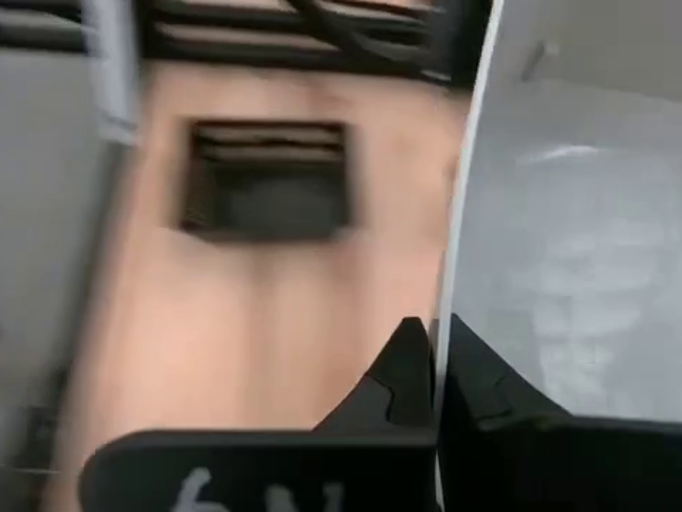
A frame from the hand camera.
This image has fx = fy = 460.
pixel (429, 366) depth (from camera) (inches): 3.2
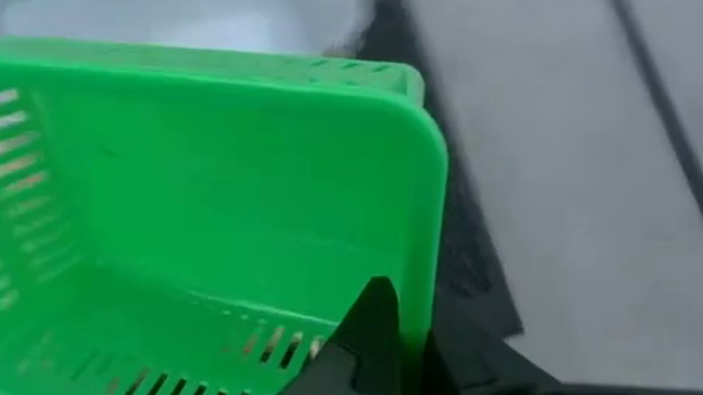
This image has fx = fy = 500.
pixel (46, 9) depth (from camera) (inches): 12.5
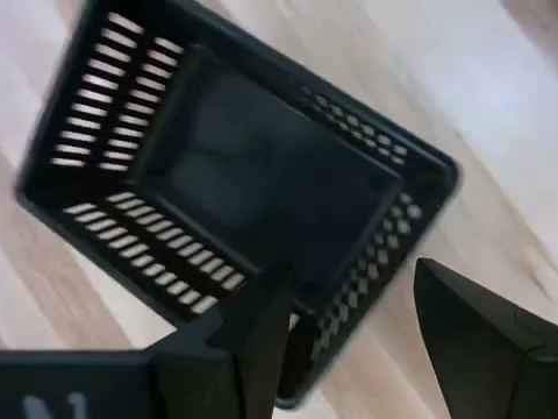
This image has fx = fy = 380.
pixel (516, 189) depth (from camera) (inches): 6.1
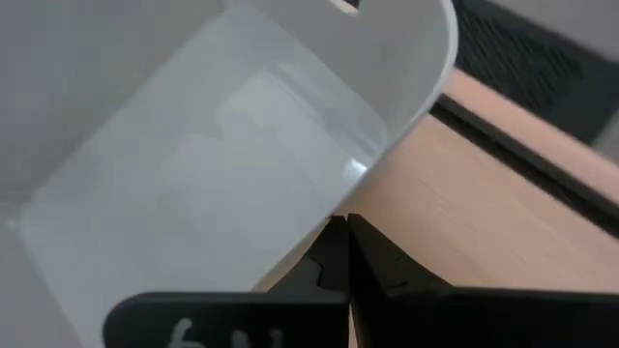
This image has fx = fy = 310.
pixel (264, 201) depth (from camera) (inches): 7.4
